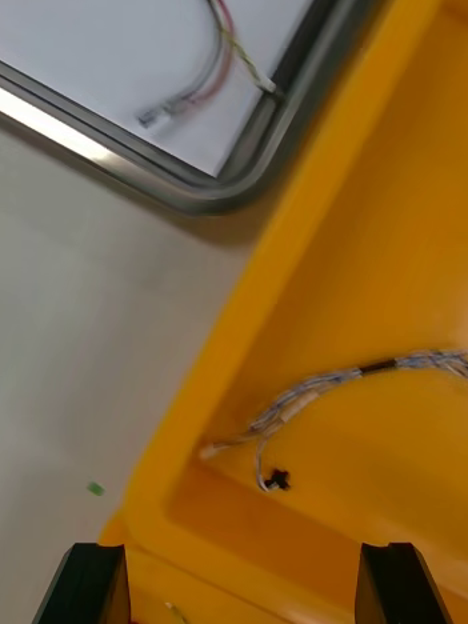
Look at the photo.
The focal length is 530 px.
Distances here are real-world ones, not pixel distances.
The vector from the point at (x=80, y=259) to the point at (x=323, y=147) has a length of 136 millimetres.
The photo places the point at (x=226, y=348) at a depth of 208 millimetres.
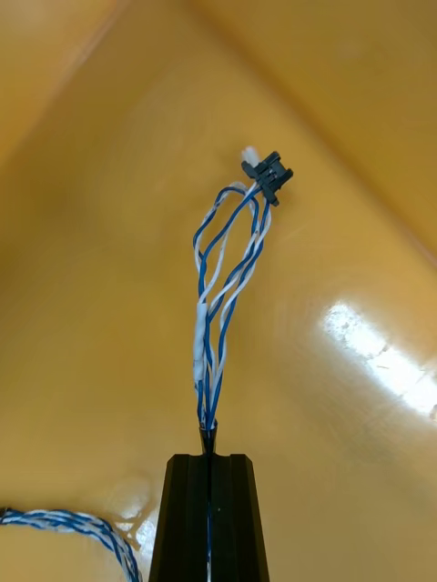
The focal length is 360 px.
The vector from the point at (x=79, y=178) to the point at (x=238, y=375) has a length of 84 millimetres.
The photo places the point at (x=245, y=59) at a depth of 106 millimetres.
